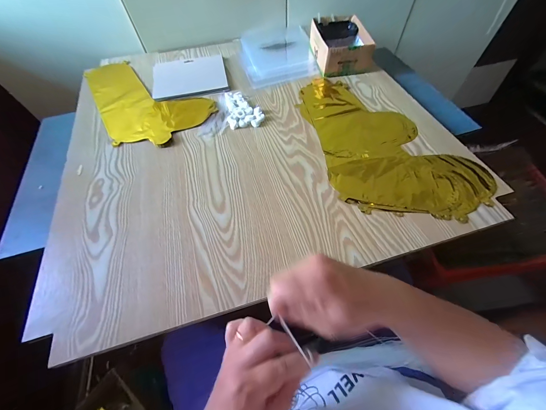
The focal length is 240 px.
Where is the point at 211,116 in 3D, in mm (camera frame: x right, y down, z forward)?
(-147, -212, 565)

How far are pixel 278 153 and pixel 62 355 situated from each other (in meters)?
0.459

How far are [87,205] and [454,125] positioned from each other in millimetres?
837

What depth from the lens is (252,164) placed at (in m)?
0.483

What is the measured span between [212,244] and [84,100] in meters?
0.584

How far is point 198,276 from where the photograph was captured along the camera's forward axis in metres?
0.361

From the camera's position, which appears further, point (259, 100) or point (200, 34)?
point (200, 34)

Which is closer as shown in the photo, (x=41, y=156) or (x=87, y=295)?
(x=87, y=295)

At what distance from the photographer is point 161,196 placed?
17.69 inches

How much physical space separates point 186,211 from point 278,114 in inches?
12.48

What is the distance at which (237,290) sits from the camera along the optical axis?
34.4 cm

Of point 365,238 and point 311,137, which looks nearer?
point 365,238

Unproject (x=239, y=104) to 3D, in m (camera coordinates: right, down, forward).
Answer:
(-0.083, -0.246, 0.580)

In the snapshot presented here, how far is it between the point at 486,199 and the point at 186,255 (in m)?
0.520

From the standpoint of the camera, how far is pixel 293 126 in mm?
540

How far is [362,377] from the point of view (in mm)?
302

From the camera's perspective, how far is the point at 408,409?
240 millimetres

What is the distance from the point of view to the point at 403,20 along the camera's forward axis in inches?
36.09

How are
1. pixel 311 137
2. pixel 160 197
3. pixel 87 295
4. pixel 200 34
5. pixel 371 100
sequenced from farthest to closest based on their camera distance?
pixel 200 34 > pixel 371 100 > pixel 311 137 > pixel 160 197 > pixel 87 295

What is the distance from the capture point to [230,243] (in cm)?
38.8

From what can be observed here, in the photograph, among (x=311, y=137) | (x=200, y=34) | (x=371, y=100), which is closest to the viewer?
(x=311, y=137)

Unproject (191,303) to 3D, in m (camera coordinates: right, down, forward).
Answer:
(-0.117, 0.141, 0.339)

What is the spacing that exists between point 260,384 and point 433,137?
546 mm
